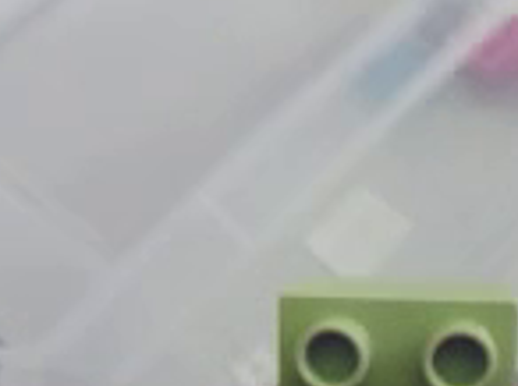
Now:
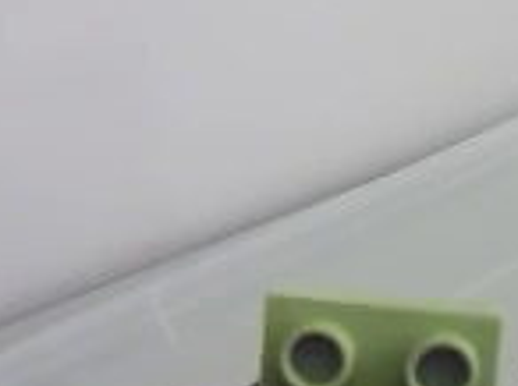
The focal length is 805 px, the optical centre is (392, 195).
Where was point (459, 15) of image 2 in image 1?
out of view
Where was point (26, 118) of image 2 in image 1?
out of view
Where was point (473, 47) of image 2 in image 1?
out of view
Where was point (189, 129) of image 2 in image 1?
out of view
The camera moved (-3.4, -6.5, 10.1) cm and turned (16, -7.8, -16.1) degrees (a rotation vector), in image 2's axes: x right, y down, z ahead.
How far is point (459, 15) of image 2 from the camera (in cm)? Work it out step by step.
In image 1: out of view, so can't triangulate
Depth ≈ 52.2 cm
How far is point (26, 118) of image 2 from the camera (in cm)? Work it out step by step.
In image 1: out of view, so can't triangulate
Depth ≈ 45.0 cm
